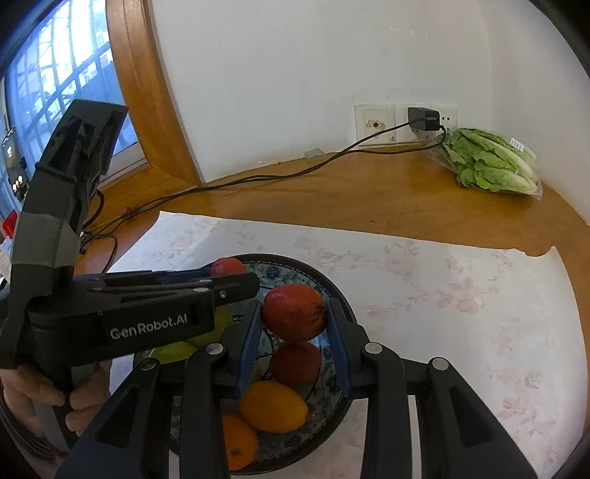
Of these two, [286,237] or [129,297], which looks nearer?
[129,297]

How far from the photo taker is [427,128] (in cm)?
33.0

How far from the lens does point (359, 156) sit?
1.297 ft

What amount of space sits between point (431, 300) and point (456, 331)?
3.4cm

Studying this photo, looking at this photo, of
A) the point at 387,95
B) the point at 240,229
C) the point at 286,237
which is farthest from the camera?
the point at 387,95

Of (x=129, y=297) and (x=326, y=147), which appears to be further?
(x=326, y=147)

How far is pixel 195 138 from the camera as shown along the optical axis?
1.225 feet

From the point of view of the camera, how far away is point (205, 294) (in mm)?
90

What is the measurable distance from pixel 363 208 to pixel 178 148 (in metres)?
0.357

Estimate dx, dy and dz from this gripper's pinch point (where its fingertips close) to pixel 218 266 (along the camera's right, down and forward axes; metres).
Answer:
(-0.057, -0.023, 0.031)

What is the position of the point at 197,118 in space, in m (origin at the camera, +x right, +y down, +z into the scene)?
(-0.184, -0.243, 0.349)

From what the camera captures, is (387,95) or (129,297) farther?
(387,95)

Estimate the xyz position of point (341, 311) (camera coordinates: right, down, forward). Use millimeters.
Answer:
(21, 29, 99)

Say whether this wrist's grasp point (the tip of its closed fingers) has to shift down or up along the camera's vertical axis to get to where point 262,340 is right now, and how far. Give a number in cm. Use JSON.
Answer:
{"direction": "down", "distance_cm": 3.1}

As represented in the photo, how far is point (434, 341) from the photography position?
13.0 centimetres

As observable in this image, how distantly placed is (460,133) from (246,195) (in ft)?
1.274

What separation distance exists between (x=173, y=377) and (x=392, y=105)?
50.7 centimetres

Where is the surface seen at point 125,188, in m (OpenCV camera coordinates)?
(-0.383, -0.133, 0.395)

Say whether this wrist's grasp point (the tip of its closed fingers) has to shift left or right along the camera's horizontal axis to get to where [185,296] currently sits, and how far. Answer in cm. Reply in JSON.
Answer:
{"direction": "left", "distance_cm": 4.5}

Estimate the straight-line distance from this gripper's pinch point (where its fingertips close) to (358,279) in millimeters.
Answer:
79

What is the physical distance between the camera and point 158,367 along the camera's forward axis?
6.2 centimetres

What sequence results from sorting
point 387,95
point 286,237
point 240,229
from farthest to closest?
1. point 387,95
2. point 240,229
3. point 286,237

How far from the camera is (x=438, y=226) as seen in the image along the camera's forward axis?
0.223 metres

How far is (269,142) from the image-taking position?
407mm

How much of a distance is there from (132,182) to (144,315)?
1.558 feet

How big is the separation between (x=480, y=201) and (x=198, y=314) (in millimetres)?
354

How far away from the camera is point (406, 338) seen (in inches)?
5.46
